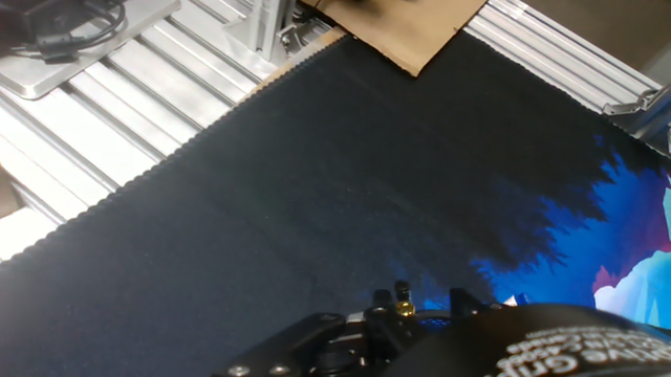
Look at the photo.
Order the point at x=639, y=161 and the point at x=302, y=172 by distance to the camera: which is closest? It looks like the point at x=302, y=172 is nearer.
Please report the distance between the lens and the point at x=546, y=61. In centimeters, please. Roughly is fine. Somewhere near 66 centimeters.
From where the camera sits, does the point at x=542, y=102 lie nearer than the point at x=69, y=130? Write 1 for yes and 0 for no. 0
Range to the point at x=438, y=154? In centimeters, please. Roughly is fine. Close to 48 centimeters.
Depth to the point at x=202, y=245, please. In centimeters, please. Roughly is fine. The camera is 35 centimeters from the point at x=202, y=245.
